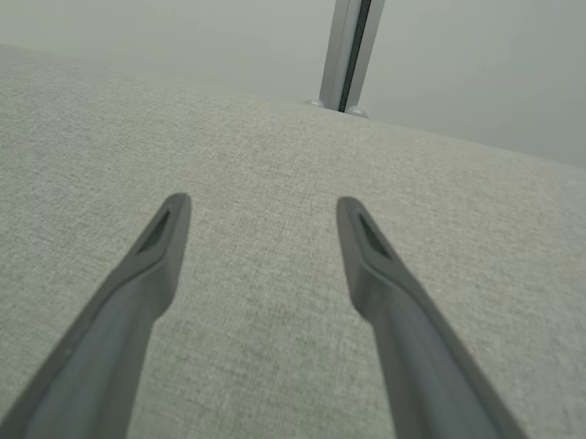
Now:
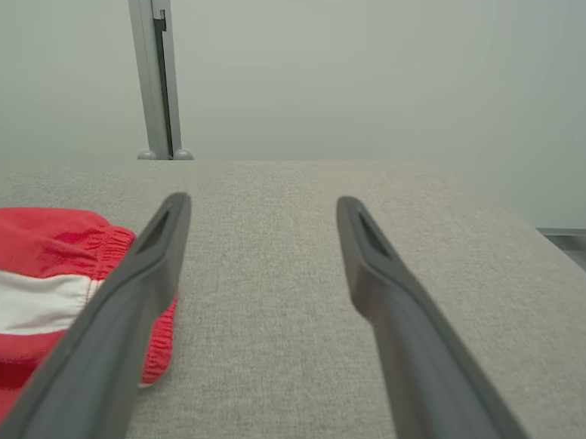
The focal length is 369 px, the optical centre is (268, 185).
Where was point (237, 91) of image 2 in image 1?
[457, 45]
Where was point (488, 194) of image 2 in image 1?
out of view
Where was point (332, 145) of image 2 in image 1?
[565, 146]
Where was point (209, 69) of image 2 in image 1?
[430, 7]
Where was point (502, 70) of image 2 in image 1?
out of view
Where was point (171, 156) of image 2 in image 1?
[341, 110]
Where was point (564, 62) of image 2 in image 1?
out of view
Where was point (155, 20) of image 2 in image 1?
out of view
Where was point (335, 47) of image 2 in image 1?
out of view
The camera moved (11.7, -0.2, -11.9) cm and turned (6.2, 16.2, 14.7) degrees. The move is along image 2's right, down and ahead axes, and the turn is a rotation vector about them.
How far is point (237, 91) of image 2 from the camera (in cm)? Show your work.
Same point in image 1: (457, 45)
Lens distortion: small
Without the rotation = (457, 45) rotated by (-6.2, -16.2, -14.7) degrees = (305, 73)
Parallax in x = 305 - 237 = 68 px
Pixels from centre = 305 - 268 = 37 px
Depth = (focal length * move right - pixels from centre * move ahead) / parallax = (369 * 11.7 - 37 * (-11.9)) / 68 = (4317.3 - (-440.3)) / 68 = 4757.6 / 68 = 70.0 cm
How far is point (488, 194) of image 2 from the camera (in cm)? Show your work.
Same point in image 1: out of view, so can't triangulate
Estimated depth ≈ 40.4 cm
